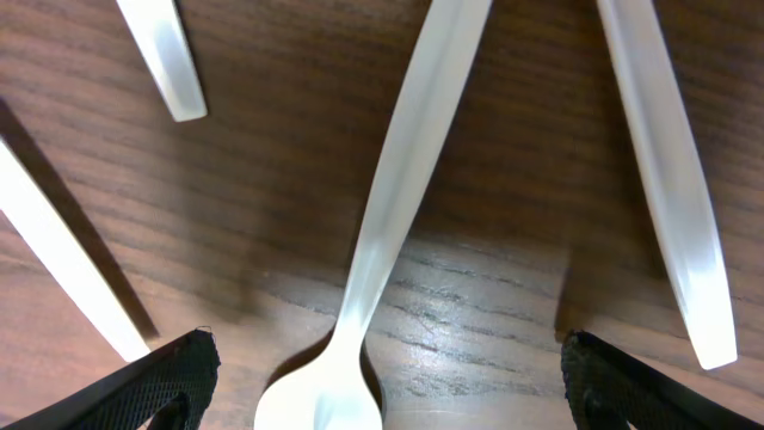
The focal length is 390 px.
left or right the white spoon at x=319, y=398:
Left
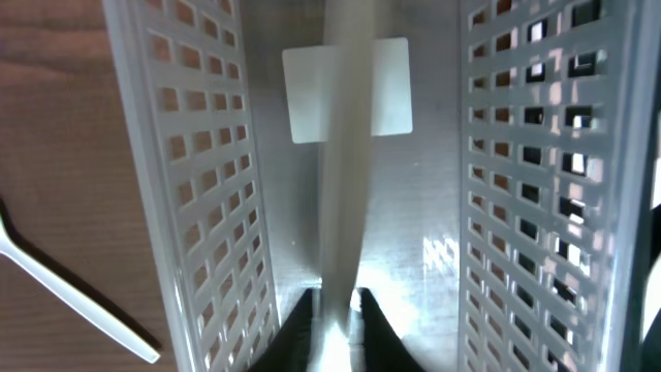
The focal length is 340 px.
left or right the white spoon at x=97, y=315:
Left
